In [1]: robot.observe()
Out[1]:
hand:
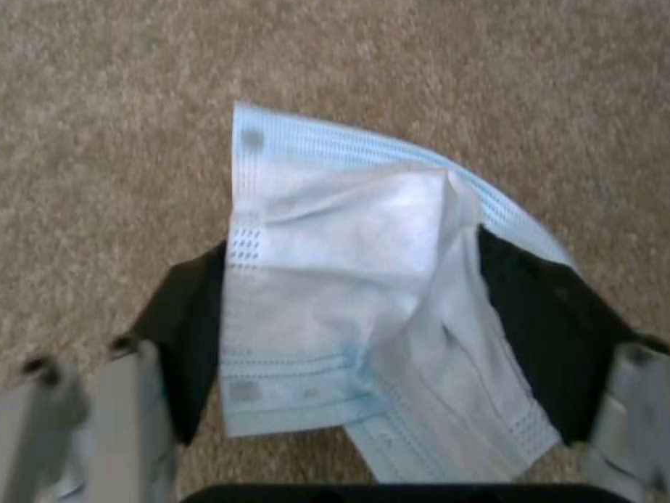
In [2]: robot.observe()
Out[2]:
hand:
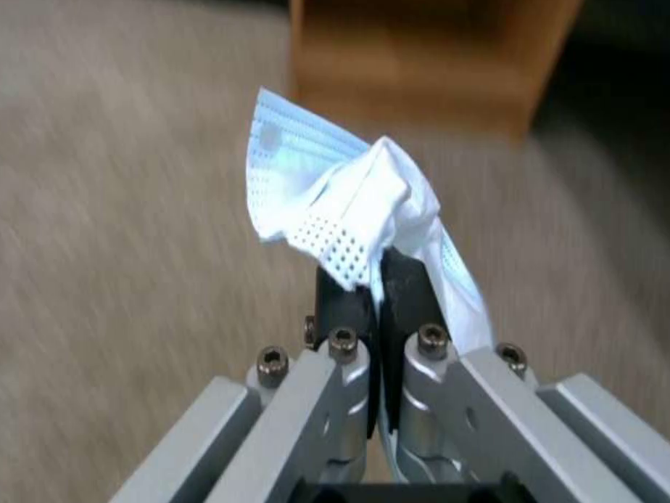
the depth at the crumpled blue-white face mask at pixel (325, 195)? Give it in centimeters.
About 13.0cm.
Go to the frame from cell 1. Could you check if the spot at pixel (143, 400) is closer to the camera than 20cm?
Yes.
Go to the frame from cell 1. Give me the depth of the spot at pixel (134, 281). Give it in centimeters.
It's 13.7cm away.
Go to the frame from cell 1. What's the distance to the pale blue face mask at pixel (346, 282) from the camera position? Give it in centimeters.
Roughly 12.8cm.
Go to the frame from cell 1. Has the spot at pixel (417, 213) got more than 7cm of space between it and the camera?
Yes.
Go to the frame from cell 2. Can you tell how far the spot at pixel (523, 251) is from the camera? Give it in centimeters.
45.0cm from the camera.
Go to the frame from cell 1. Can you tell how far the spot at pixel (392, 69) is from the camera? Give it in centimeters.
Approximately 16.9cm.
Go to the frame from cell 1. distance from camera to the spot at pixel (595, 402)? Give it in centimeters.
8.4cm from the camera.
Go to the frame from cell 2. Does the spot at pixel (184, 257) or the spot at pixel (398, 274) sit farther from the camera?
Farther: the spot at pixel (184, 257)
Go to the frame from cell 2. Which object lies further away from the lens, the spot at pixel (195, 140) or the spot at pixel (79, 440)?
The spot at pixel (195, 140) is further.
